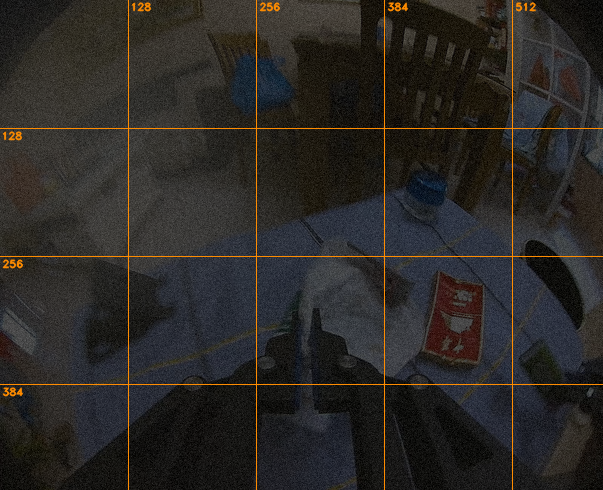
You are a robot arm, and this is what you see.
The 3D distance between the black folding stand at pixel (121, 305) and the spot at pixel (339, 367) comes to twenty-one centimetres.
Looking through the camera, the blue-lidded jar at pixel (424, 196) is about twenty-eight centimetres away.
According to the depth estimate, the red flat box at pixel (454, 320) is eighteen centimetres from the camera.
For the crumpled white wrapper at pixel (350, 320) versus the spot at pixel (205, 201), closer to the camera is the crumpled white wrapper at pixel (350, 320).
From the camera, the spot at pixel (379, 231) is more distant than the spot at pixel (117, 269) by nine centimetres.
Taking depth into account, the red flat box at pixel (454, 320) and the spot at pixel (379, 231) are fifteen centimetres apart.
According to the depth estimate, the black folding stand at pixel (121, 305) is seventeen centimetres from the camera.
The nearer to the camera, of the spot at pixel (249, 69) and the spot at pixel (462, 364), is the spot at pixel (462, 364).
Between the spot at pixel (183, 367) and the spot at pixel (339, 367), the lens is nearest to the spot at pixel (339, 367).
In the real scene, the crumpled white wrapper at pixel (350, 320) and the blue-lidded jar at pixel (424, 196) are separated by twenty-four centimetres, point to point.
